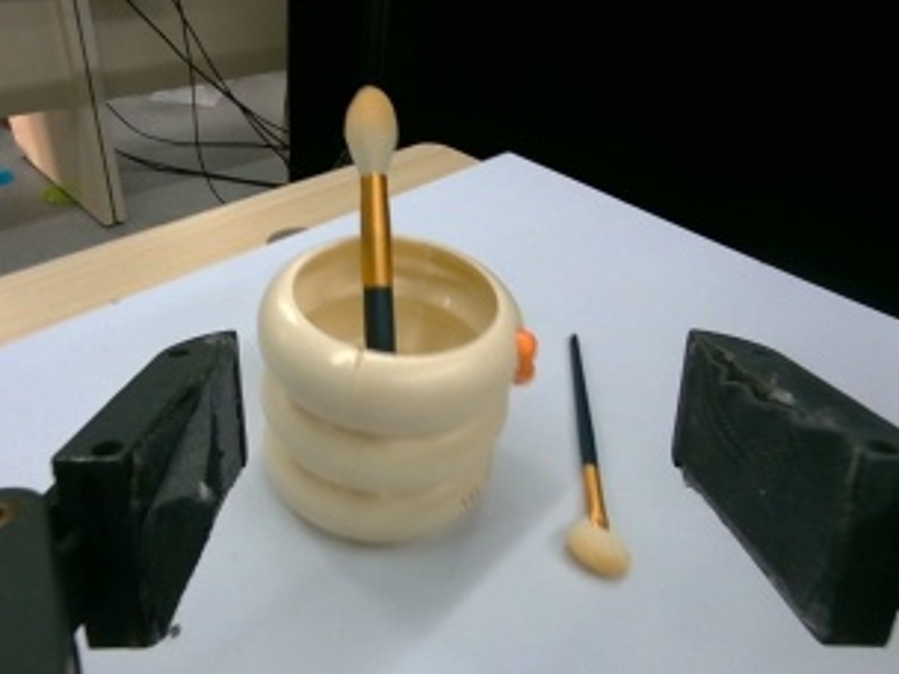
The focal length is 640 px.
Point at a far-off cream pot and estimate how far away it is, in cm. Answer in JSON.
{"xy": [385, 421], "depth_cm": 21.7}
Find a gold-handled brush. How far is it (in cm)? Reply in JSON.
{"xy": [371, 113], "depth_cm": 26.1}
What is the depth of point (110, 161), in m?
1.605
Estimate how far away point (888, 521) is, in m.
0.066
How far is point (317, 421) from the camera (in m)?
0.232
